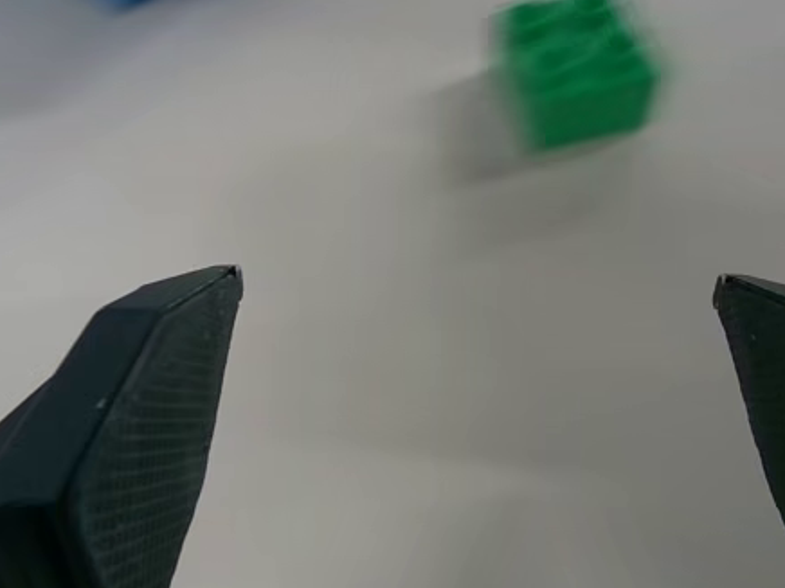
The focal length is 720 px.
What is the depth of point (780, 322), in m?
0.09
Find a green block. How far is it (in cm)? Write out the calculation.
Position in the image: (580, 72)
Edges: (507, 81), (646, 53)
Apparent span = sqrt((646 - 507)^2 + (81 - 53)^2) = 142 px
Actual span ≈ 3.3 cm
Distance from the camera = focal length * actual span / apparent span = 720 * 3.3 / 142 = 16.7 cm
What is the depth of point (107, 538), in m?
0.06
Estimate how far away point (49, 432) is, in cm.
6.0
